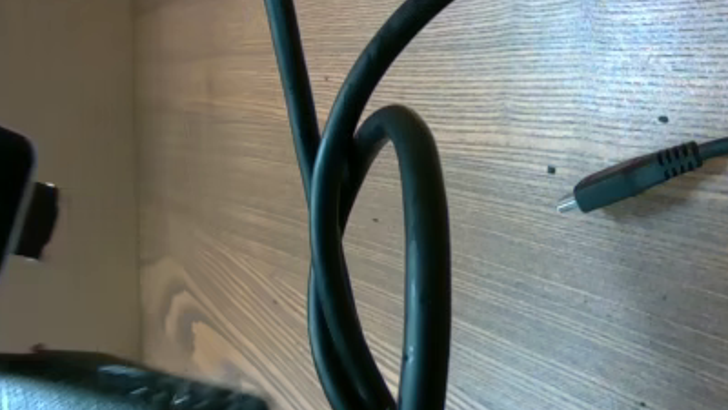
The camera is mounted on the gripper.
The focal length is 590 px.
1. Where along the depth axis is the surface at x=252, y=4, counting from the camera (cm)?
47.5 cm
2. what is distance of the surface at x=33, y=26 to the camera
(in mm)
695 mm
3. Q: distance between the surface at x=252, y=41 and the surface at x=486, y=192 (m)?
0.278 m
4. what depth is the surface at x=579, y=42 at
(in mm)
231 mm
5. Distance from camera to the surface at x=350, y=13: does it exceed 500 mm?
no
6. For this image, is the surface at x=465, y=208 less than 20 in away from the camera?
yes
